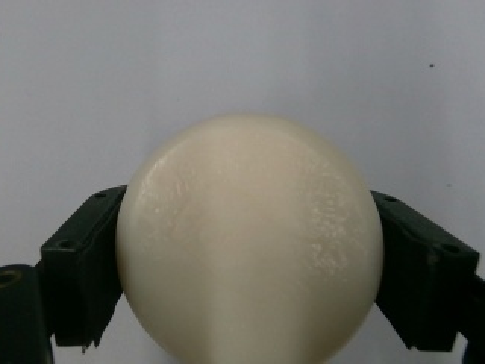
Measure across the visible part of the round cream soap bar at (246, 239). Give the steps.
Physical span ≈ 5.9 cm
Edges: (117, 239), (381, 239)
Span in pixels = 381 - 117 = 264 px
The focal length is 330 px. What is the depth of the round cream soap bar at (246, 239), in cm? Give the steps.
Depth = focal length * physical span / span in pixels = 330 * 5.9 / 264 = 7.4 cm
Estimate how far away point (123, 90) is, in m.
0.129
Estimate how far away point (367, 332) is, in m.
0.115
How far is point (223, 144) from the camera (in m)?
0.073
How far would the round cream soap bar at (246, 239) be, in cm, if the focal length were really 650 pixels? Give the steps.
Depth = focal length * physical span / span in pixels = 650 * 5.9 / 264 = 14.5 cm
